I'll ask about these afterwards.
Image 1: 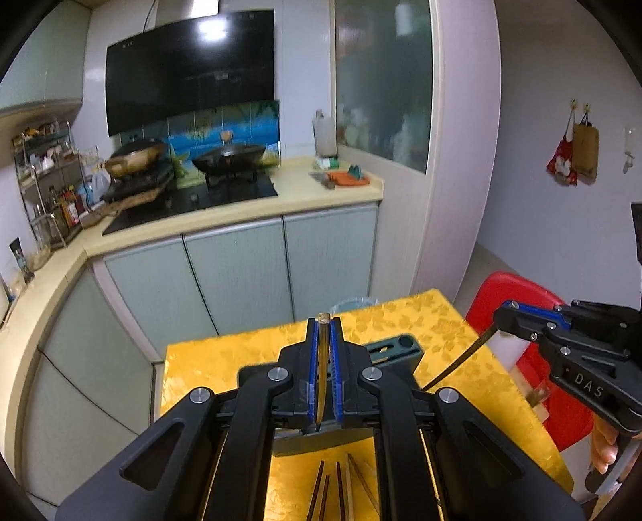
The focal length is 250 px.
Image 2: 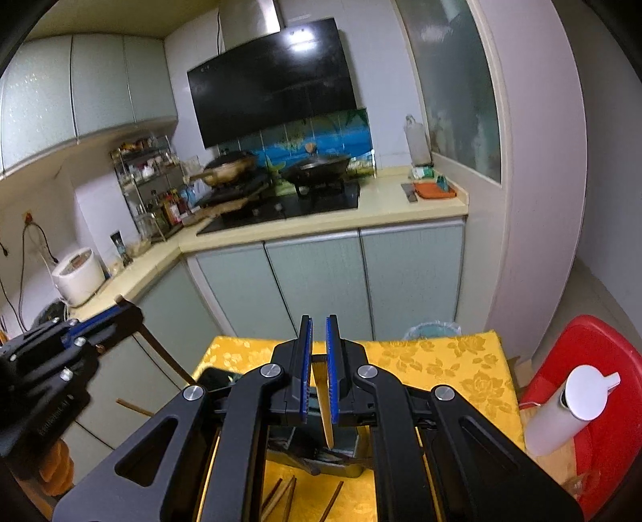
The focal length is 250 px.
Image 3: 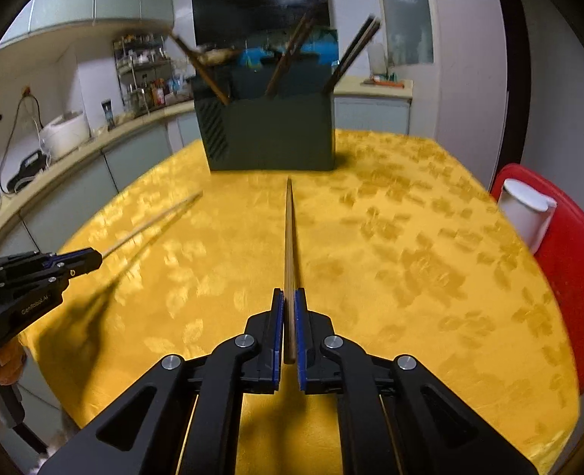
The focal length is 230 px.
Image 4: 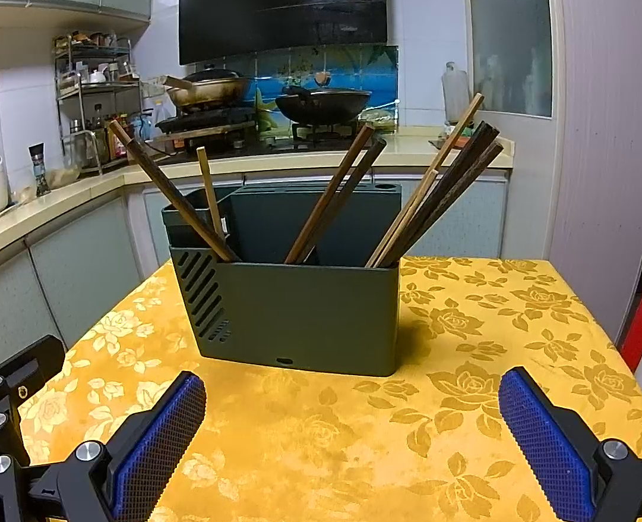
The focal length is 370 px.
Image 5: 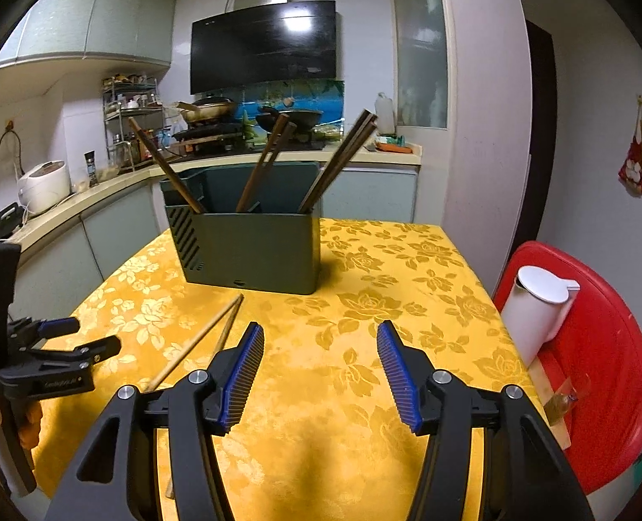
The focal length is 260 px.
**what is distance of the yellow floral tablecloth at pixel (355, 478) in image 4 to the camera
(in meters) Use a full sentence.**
From where the picture was taken, the yellow floral tablecloth at pixel (355, 478) in image 4 is about 0.23 meters away.

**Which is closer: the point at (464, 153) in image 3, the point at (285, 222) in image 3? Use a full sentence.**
Of the point at (464, 153) in image 3 and the point at (285, 222) in image 3, the one in front from the camera's view is the point at (285, 222) in image 3.

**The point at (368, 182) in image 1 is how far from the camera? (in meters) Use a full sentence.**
From the lens, the point at (368, 182) in image 1 is about 0.96 meters away.

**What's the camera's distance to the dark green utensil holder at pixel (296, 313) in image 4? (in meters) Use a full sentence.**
The dark green utensil holder at pixel (296, 313) in image 4 appears at a camera distance of 0.32 meters.

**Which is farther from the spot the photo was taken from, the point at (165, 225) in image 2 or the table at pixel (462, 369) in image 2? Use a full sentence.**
Out of the point at (165, 225) in image 2 and the table at pixel (462, 369) in image 2, the one further from the camera is the point at (165, 225) in image 2.

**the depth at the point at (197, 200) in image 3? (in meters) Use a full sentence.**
Seen from the camera, the point at (197, 200) in image 3 lies at a depth of 0.31 meters.

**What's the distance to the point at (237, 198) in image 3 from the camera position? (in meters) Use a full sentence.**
The depth of the point at (237, 198) in image 3 is 0.30 meters.

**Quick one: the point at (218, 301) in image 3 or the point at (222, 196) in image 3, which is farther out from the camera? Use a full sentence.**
Between the point at (222, 196) in image 3 and the point at (218, 301) in image 3, the more distant from the lens is the point at (222, 196) in image 3.

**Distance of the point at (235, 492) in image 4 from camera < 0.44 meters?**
yes

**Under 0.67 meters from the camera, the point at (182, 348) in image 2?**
no

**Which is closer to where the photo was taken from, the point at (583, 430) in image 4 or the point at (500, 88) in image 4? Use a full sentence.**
For the point at (583, 430) in image 4 versus the point at (500, 88) in image 4, closer to the camera is the point at (583, 430) in image 4.

